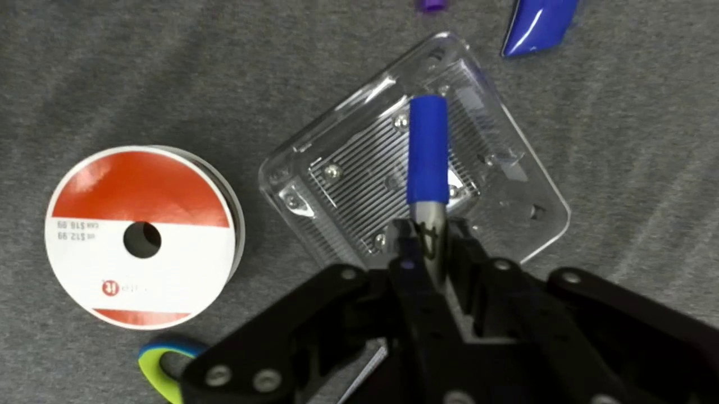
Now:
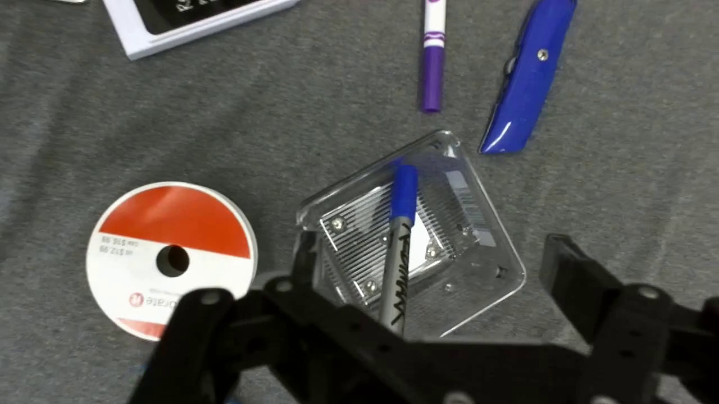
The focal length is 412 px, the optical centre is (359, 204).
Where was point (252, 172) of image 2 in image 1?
[221, 121]
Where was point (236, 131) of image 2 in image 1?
[193, 72]
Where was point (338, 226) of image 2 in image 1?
[333, 175]
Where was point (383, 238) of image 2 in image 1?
[389, 182]
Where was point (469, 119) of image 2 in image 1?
[486, 13]
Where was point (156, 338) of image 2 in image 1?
[142, 326]
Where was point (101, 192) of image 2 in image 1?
[54, 168]
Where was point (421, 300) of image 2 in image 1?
hidden
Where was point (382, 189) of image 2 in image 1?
[379, 123]
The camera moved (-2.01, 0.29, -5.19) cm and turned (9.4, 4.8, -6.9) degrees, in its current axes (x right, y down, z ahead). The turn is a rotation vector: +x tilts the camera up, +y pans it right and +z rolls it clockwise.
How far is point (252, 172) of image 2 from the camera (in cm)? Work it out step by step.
Match in image 1: (221, 121)
Lens distortion: small
Without the rotation = (221, 121) rotated by (-9.4, -4.8, 6.9) degrees = (192, 170)
Disparity in x = 192 - 252 = -60 px
Pixels from centre = 192 - 359 = -167 px
Depth = (focal length * move right - pixels from centre * move ahead) / disparity = (412 * (-2.01) - (-167) * (-5.19)) / (-60) = (-828.12 - 866.73) / (-60) = -1694.85 / (-60) = 28.2 cm
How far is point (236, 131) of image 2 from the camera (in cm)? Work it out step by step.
Match in image 1: (193, 72)
Lens distortion: small
Without the rotation = (193, 72) rotated by (-9.4, -4.8, 6.9) degrees = (173, 119)
Disparity in x = 173 - 236 = -63 px
Pixels from centre = 173 - 359 = -186 px
Depth = (focal length * move right - pixels from centre * move ahead) / disparity = (412 * (-2.01) - (-186) * (-5.19)) / (-63) = (-828.12 - 965.34) / (-63) = -1793.46 / (-63) = 28.5 cm
